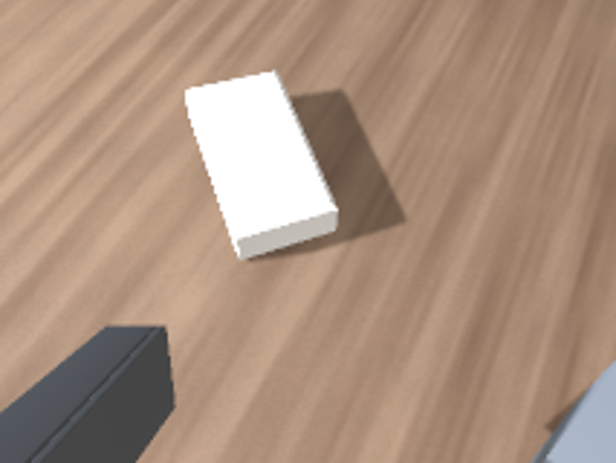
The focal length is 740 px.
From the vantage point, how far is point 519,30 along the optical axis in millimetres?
228

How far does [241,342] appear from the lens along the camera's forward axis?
0.17m

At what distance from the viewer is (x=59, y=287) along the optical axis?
18.2 cm

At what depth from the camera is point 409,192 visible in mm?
196

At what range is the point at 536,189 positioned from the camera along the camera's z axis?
0.20 meters

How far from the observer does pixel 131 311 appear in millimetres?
179

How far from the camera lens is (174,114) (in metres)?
0.21

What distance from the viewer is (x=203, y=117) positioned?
19.1 cm
